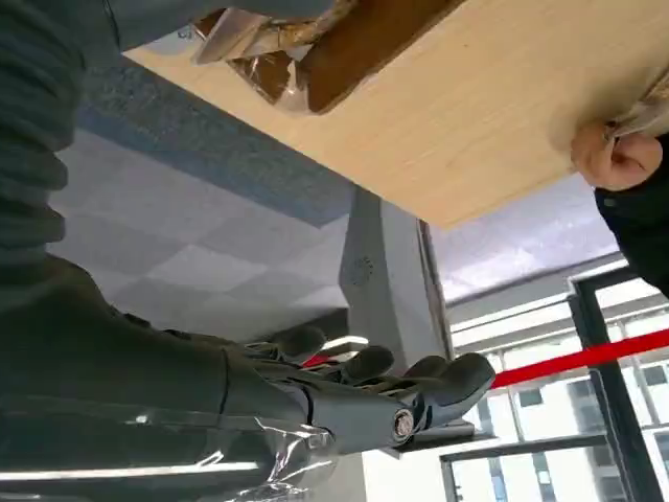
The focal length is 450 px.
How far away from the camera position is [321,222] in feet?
7.254

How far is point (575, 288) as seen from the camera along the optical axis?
3297mm

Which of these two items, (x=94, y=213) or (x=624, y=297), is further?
(x=624, y=297)

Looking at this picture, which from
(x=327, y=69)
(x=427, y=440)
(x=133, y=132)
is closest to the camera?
(x=327, y=69)

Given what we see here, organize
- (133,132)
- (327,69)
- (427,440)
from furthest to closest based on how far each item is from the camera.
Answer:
(133,132)
(427,440)
(327,69)

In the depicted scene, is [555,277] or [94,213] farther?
[555,277]

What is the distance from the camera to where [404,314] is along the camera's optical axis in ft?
4.327

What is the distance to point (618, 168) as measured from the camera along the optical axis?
0.449m

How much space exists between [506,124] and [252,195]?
1.586m

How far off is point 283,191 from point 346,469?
2164 mm

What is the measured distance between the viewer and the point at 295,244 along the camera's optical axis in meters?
2.406

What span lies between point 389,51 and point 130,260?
2.492 meters

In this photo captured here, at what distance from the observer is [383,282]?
134.4 cm

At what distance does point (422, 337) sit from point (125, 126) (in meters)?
1.160

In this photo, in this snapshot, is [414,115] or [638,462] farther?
[638,462]

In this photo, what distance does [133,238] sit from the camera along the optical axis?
7.245 ft

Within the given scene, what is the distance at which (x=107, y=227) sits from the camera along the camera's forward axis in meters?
2.083

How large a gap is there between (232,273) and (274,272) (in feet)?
0.786

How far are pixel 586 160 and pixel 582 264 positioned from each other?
3.111 meters

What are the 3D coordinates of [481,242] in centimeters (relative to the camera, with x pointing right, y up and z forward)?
(87.8, 5.3, 263.3)

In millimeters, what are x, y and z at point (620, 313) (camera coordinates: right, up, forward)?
(2231, -485, 3335)

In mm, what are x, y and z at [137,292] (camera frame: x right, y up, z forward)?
(-1175, -249, 2811)

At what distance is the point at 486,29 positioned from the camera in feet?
1.092
